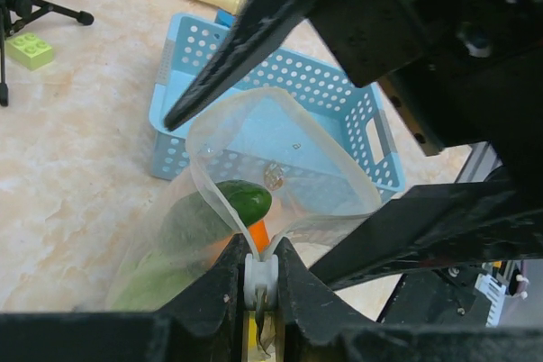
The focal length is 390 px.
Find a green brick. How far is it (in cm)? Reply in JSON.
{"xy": [30, 49], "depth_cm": 44.1}
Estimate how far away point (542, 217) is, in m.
0.11
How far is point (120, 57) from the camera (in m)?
0.52
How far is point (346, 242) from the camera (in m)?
0.17
